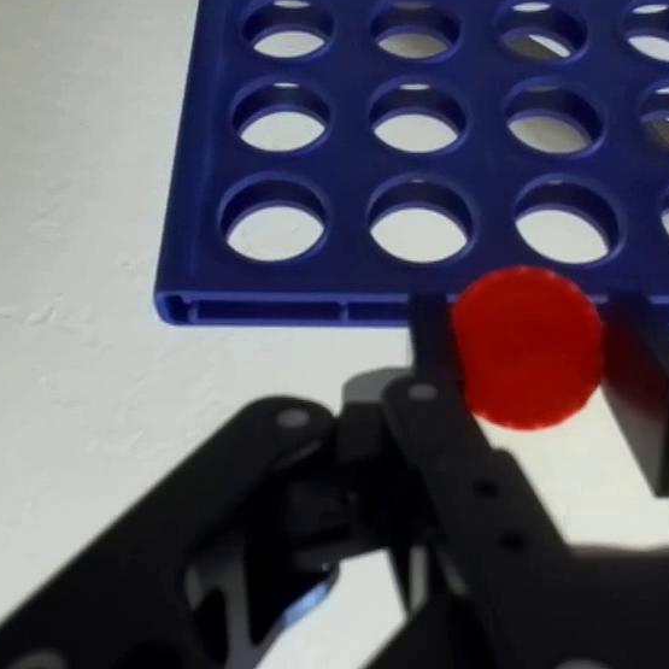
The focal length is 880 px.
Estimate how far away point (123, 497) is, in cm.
28.4
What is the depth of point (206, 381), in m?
0.320
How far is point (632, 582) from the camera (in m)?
0.089
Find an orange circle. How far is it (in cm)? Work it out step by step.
Pixel: (527, 348)
Endpoints: (517, 266), (547, 426)
Apparent size = sqrt((547 - 517)**2 + (426 - 266)**2) = 163 px
Real size ~ 3.0 cm
Distance from the camera = focal length * real size / apparent size = 880 * 3.0 / 163 = 16.2 cm
